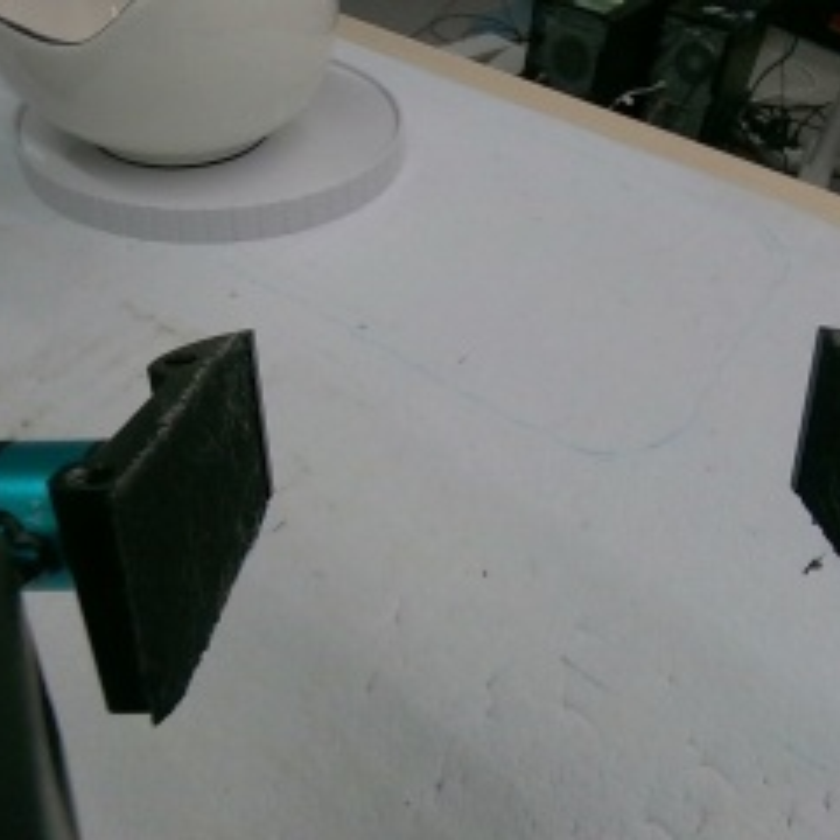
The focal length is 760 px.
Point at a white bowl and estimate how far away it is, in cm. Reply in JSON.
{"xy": [169, 78], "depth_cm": 26.0}
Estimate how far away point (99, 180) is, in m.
0.297
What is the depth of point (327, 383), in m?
0.248
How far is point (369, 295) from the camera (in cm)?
28.3
